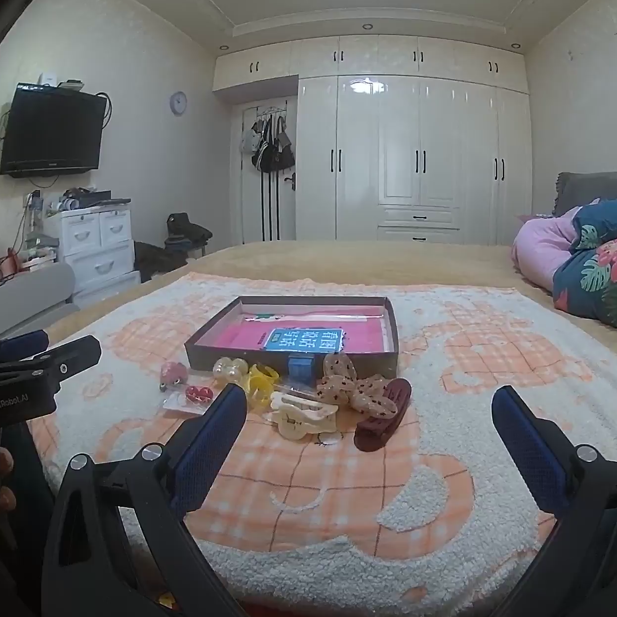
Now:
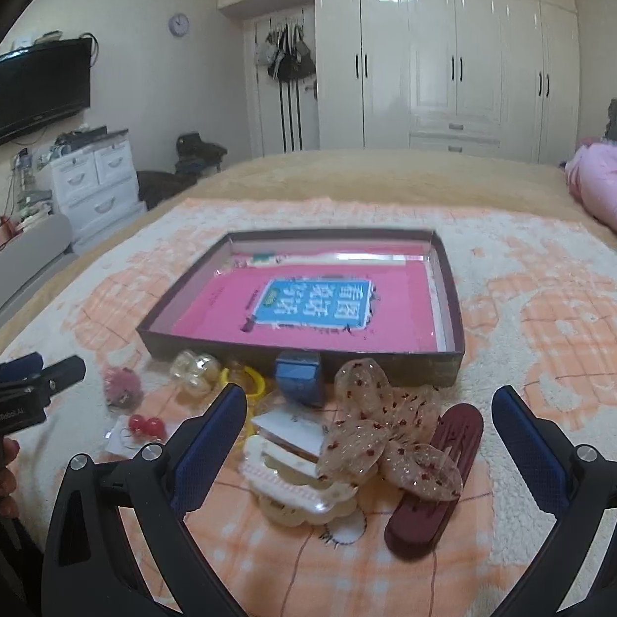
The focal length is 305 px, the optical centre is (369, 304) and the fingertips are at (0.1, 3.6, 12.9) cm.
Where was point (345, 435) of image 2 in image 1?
[328, 382]
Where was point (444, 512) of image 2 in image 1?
[388, 424]
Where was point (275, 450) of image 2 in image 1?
[289, 397]
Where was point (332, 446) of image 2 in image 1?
[321, 388]
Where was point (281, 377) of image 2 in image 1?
[291, 364]
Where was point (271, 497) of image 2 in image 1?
[287, 417]
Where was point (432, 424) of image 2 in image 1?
[380, 389]
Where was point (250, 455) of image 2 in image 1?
[275, 399]
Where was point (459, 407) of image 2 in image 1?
[396, 380]
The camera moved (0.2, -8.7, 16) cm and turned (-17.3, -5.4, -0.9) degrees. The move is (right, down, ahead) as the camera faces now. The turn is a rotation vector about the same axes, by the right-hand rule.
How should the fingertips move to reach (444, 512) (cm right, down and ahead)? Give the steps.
Same point in image 1: (388, 424)
Lens distortion: too large to triangulate
Estimated depth: about 13.7 cm
Right of the camera: about 4.2 cm
Down from the camera: about 11.6 cm
From the fingertips = (right, down, depth) - fingertips = (4.2, 11.6, 13.7) - (0.1, 3.6, 12.9) = (4.1, 8.0, 0.8) cm
Between the fingers? no
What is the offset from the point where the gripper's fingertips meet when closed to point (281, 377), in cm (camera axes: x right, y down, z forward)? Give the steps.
Same point in image 1: (291, 364)
Lens distortion: small
Corrected for the turn = (291, 364) rotated by (17.3, 5.4, 0.9) degrees = (322, 270)
Disparity in y = 270 - 377 = -107 px
Pixels from centre = 270 - 304 = -34 px
Depth = (focal length * move down - pixels from centre * move ahead) / disparity = (305 * (-8.7) - (-34) * 16) / (-107) = (-2653.5 - (-544)) / (-107) = -2109.5 / (-107) = 19.7 cm
Right of the camera: about -6.0 cm
Down from the camera: about 4.9 cm
From the fingertips = (right, down, depth) - fingertips = (-6.0, 4.9, 19.7) - (0.1, 3.6, 12.9) = (-6.1, 1.3, 6.8) cm
Between the fingers? no
